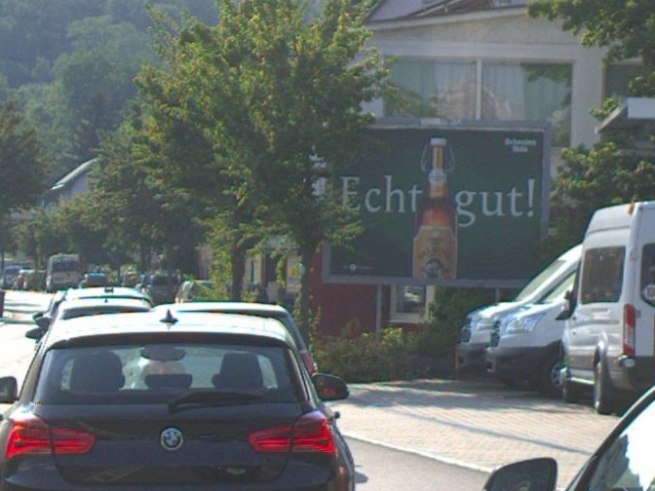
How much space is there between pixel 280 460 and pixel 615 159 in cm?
4291

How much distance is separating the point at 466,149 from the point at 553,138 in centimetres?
149

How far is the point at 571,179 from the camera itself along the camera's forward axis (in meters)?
57.0

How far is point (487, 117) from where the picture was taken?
57.0 m

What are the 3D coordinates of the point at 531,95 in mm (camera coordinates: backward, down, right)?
(-63359, -2805, 3851)

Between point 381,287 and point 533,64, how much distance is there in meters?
5.07

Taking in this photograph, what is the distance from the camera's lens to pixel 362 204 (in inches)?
2248

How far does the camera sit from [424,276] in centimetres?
5705

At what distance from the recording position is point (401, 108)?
63212 mm

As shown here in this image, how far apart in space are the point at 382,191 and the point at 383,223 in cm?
54

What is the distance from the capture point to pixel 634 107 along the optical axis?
207 feet

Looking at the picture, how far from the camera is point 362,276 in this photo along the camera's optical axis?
187ft

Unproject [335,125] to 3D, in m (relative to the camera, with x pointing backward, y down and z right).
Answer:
(-53.85, -1.93, 0.13)

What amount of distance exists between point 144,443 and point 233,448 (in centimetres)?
41

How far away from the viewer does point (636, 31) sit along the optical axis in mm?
57273

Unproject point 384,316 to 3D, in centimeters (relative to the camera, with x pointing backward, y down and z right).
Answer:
(-6321, 133, 108)

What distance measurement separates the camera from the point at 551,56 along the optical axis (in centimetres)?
6314
